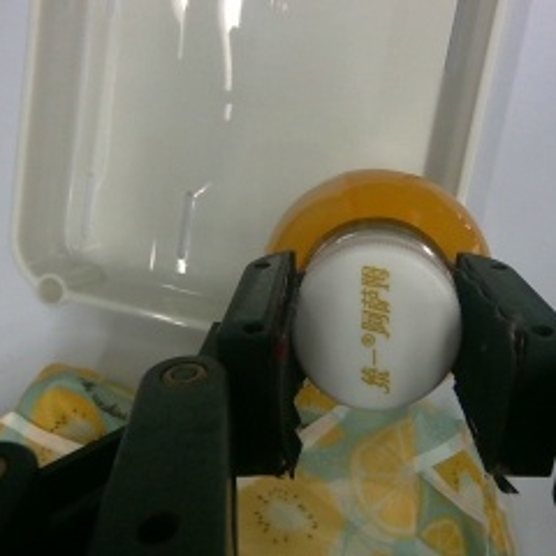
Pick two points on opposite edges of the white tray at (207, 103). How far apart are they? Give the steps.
True size ≈ 21.2 cm
Edge pixels: (19, 164), (464, 164)
Apparent size = 464 - 19 = 445 px
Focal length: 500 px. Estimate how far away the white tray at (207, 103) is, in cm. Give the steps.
Depth = focal length * true size / apparent size = 500 * 21.2 / 445 = 23.8 cm
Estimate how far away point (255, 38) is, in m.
0.250
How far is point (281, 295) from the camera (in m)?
0.091
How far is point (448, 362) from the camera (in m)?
0.093
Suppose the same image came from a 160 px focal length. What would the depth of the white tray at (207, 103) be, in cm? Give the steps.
Depth = focal length * true size / apparent size = 160 * 21.2 / 445 = 7.6 cm
